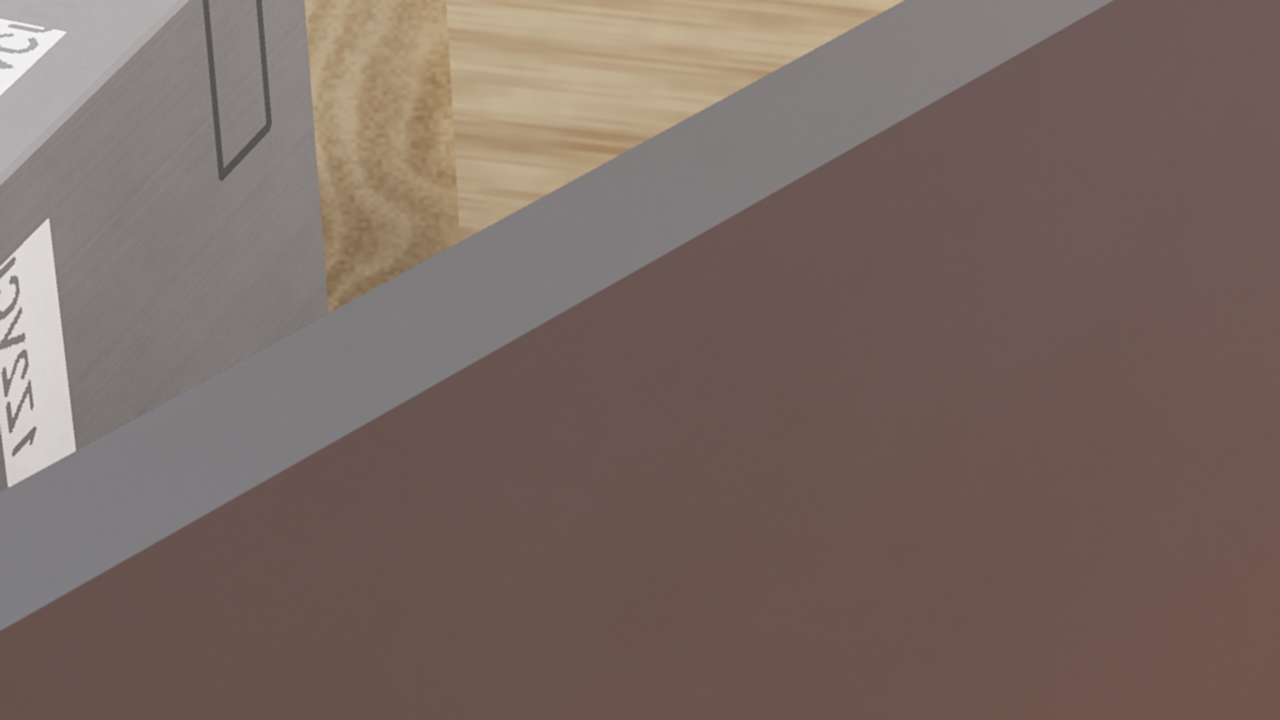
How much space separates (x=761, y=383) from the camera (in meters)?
0.560

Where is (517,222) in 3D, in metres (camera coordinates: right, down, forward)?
(-0.015, -0.016, 0.542)

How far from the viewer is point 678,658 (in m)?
0.569

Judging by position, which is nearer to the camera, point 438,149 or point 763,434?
point 763,434

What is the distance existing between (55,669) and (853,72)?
0.463ft

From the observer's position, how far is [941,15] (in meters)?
0.581

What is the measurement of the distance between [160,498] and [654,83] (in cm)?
45.4

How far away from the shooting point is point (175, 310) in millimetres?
674

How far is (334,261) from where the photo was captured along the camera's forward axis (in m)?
0.992

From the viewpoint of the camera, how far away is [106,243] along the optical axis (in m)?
0.649

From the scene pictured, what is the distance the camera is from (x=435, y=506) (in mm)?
522

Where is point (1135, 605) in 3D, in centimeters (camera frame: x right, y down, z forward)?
(7.1, 3.5, 64.6)

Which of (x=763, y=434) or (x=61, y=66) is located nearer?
(x=763, y=434)

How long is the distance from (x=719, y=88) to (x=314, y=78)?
91 millimetres

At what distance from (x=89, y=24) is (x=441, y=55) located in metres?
0.316

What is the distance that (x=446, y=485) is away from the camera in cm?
52.2

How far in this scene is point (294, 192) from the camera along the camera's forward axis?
705 millimetres

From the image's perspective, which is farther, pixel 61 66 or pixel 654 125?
pixel 654 125

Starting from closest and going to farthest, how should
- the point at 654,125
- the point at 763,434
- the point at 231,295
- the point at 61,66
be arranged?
the point at 763,434 < the point at 61,66 < the point at 231,295 < the point at 654,125

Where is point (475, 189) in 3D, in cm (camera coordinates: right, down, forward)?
(-3.5, -3.6, 96.8)

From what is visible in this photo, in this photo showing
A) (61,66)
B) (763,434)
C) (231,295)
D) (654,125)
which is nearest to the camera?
(763,434)

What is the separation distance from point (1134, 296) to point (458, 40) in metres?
0.355
